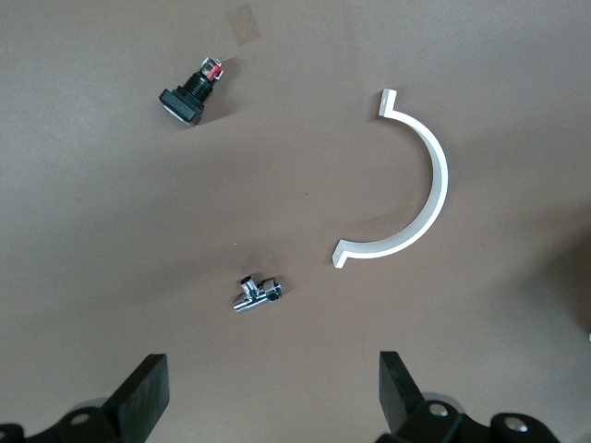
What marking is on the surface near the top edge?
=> A faint tan rectangular patch.
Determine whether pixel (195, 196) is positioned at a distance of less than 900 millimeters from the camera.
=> yes
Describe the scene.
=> Two black gripper fingers reach in from the bottom over a plain greyish-beige surface. A white curved piece lies on the right, a small shiny metal fitting sits near the middle, and a black part with a metal and red end is at the upper left.
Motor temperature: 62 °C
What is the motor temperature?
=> 62 °C
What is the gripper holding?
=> Nothing, it's empty.
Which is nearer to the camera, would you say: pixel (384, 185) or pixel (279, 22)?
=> pixel (279, 22)
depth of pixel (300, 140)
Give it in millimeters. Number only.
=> 366
